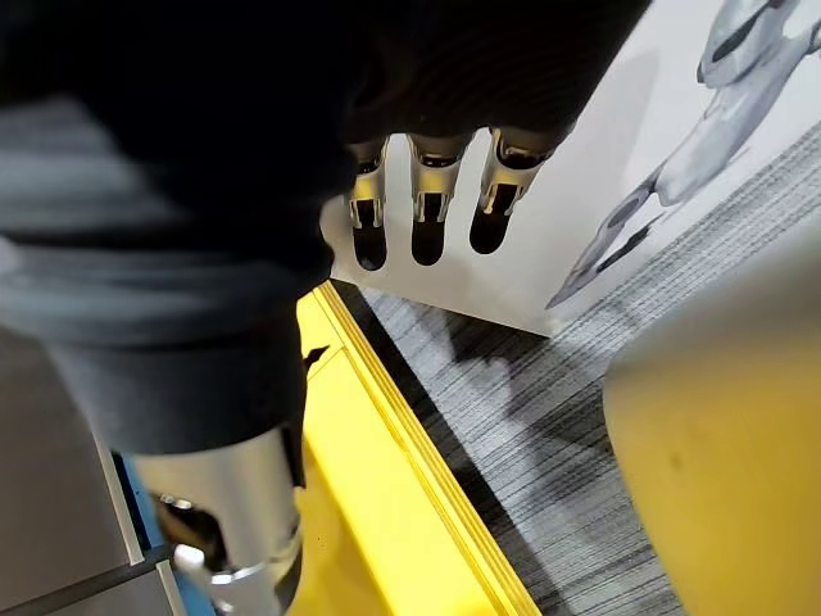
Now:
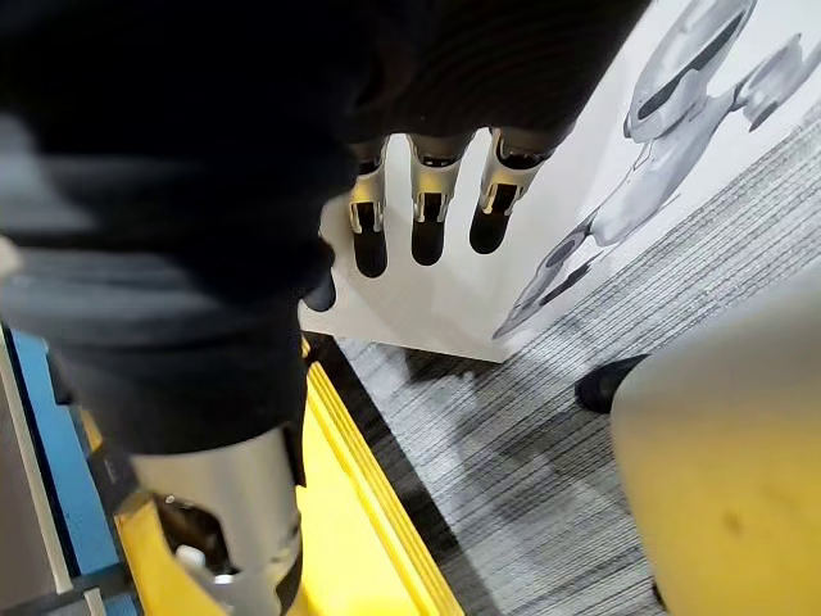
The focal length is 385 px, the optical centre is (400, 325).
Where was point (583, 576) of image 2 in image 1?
[641, 551]
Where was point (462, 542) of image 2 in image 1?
[513, 516]
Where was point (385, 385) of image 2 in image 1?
[430, 364]
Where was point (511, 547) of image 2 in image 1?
[564, 522]
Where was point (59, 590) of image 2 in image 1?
[132, 562]
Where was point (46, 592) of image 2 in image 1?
[123, 563]
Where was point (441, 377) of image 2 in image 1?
[487, 356]
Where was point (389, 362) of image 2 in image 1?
[434, 341]
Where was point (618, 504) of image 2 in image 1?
hidden
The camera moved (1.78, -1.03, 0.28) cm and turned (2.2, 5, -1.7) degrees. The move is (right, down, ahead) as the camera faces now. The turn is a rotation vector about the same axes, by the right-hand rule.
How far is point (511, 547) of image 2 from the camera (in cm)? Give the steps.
Match in image 1: (564, 522)
Lens distortion: small
Corrected for the turn = (564, 522) rotated by (-2.2, -5, 1.7) degrees = (523, 539)
Disparity in x = 523 - 511 = 12 px
Pixels from centre = 523 - 400 = 123 px
Depth = (focal length * move right - pixels from centre * move ahead) / disparity = (385 * 1.78 - 123 * 0.28) / 12 = (685.3 - 34.44) / 12 = 650.86 / 12 = 54.2 cm
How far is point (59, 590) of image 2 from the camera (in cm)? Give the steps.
Match in image 1: (132, 562)
Lens distortion: small
Corrected for the turn = (132, 562) rotated by (-2.2, -5, 1.7) degrees = (63, 591)
Disparity in x = 63 - 59 = 4 px, too small to triangulate
Depth ≈ 72.1 cm
